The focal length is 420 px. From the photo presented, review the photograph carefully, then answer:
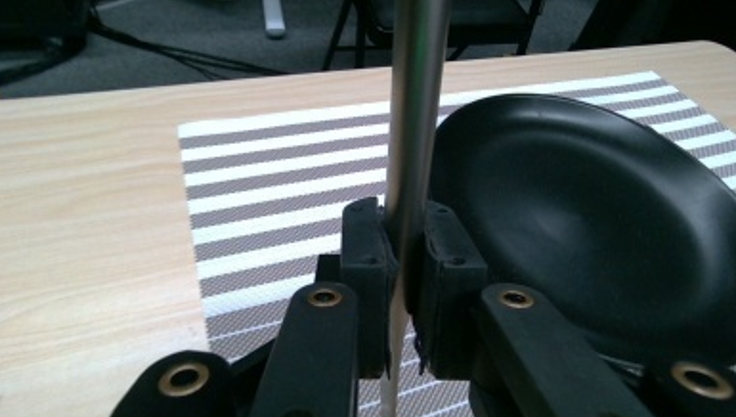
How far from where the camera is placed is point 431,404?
194 mm

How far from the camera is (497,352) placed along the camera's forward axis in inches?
2.58

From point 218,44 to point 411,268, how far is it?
159.1 centimetres

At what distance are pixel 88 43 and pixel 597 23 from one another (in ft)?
5.538

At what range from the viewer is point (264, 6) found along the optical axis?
1593 millimetres

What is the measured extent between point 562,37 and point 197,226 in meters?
1.910

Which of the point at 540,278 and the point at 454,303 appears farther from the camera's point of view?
the point at 540,278

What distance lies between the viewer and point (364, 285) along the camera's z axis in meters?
0.078

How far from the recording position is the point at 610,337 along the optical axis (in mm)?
212

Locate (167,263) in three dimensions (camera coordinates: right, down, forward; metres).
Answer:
(-0.110, 0.030, 0.224)

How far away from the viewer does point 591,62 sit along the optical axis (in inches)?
16.61

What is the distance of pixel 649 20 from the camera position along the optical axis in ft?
4.276

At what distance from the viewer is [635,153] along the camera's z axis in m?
0.305

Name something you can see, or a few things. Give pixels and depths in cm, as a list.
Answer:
- utensil (413, 119): 7.5 cm
- plate (605, 215): 27.6 cm
- mat (272, 176): 27.1 cm

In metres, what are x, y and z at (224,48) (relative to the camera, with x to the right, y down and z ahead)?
(-0.504, -0.561, 1.454)

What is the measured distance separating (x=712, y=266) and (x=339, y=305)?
28.2cm

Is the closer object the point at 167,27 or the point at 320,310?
the point at 320,310

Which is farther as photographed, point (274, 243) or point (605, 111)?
point (605, 111)
